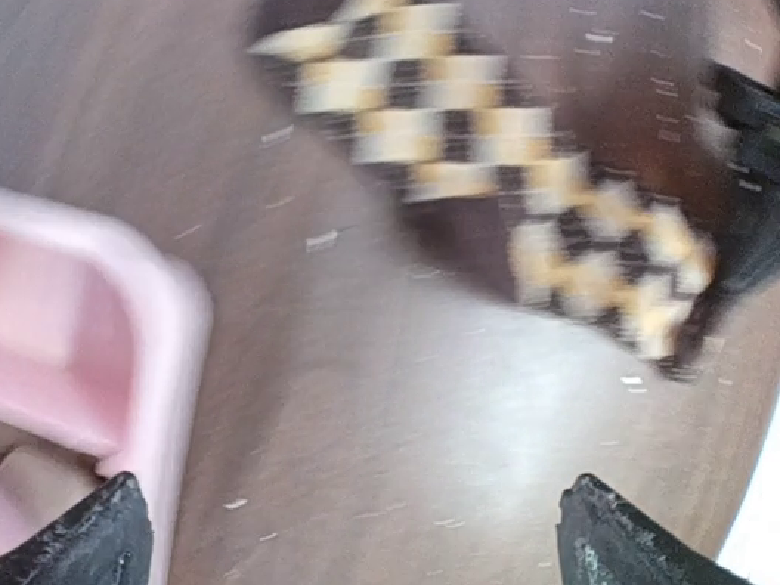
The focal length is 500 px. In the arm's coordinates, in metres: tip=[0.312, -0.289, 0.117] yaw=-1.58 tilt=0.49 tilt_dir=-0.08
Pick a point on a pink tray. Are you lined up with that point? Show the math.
Pink tray: at (33, 312)
Spot straight below the gripper: (345, 397)
Error right in the picture ~ -0.140 m
Error up in the picture ~ 0.032 m
Picture right, in the arm's axes = (cos(yaw), sin(yaw)) = (cos(-1.58), sin(-1.58)) = (-0.009, -1.000)
Picture up, in the arm's axes = (-sin(yaw), cos(yaw)) = (1.000, -0.009)
Move = error right * picture right + error up * picture up = -0.140 * (-0.009, -1.000) + 0.032 * (1.000, -0.009) = (0.033, 0.140) m
Goal = tip + move = (0.312, -0.289) + (0.033, 0.140) = (0.345, -0.149) m
Length of the move = sqrt(0.033**2 + 0.140**2) = 0.144 m
Lined up (within 0.02 m)? 0.144 >= 0.02, so no
